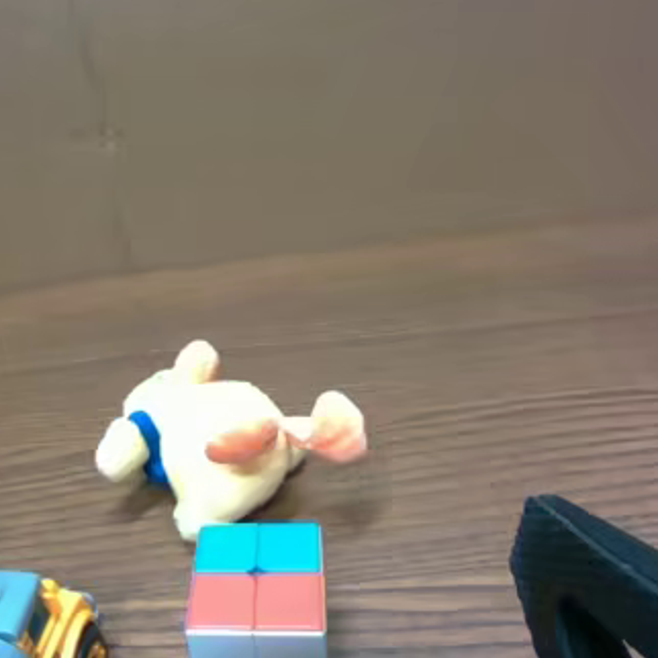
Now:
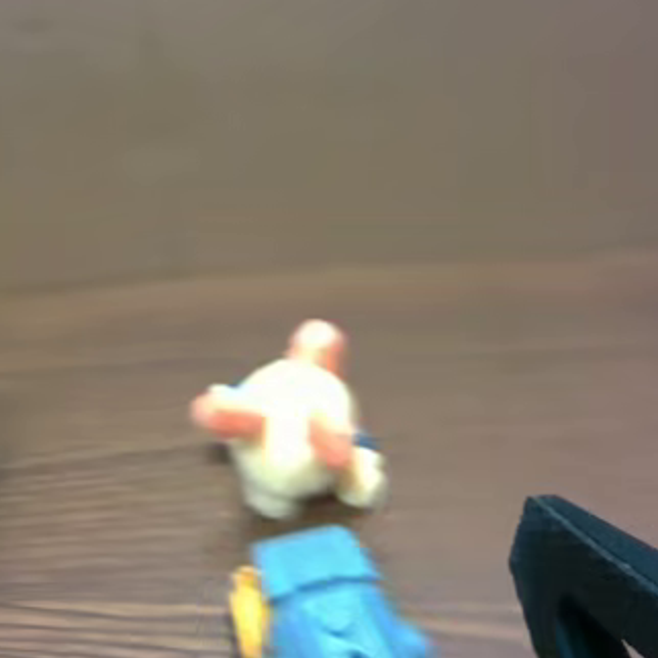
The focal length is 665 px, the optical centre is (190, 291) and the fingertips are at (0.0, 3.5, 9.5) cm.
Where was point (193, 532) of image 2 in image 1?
[139, 528]
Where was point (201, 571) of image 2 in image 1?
[148, 566]
